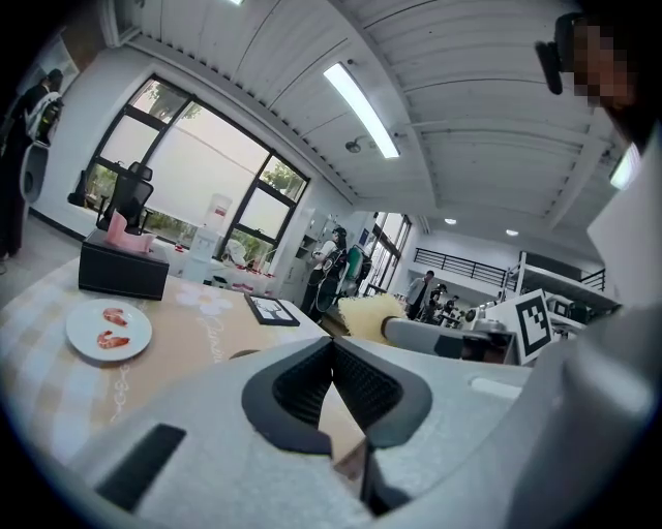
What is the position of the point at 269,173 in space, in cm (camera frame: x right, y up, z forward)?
(-118.0, 169.9, 265.1)

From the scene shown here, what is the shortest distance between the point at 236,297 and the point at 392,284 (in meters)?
4.654

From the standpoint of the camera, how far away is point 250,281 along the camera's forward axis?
7.950 ft

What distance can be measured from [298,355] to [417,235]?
5.221 m

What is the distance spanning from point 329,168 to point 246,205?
1830 mm

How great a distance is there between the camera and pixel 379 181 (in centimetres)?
287.4

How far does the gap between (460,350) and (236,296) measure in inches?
25.22

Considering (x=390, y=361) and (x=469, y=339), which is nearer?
(x=390, y=361)

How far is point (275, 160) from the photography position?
2.653 meters

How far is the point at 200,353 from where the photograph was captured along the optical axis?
0.687 feet

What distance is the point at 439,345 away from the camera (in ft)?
0.362

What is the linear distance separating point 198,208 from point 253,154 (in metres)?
1.363

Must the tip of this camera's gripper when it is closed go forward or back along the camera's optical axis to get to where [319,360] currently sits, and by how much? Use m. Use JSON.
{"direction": "back", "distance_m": 0.023}

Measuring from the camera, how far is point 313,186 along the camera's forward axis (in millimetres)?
3059

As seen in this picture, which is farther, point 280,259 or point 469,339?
point 280,259

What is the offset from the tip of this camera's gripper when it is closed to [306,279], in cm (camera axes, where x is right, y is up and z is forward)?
(-46.4, -28.3, 277.2)

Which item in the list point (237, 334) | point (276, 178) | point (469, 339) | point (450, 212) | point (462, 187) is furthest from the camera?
point (276, 178)

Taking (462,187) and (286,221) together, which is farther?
(286,221)

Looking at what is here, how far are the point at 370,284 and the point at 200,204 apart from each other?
4.316 meters

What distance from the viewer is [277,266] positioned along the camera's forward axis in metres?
2.821

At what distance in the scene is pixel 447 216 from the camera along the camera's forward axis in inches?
93.70

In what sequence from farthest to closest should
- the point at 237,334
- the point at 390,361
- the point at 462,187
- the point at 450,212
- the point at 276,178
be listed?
1. the point at 276,178
2. the point at 450,212
3. the point at 462,187
4. the point at 237,334
5. the point at 390,361

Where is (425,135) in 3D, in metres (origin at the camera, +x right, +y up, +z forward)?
(1.178, 1.573, 1.459)

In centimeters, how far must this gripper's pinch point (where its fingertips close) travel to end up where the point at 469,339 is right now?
11.2

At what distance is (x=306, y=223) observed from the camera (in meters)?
2.690

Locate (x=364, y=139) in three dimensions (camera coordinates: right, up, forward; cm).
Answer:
(50.8, 185.1, 199.8)

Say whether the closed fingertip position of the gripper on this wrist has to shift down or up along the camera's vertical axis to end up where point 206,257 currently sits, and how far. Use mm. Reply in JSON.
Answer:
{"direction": "up", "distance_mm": 103}
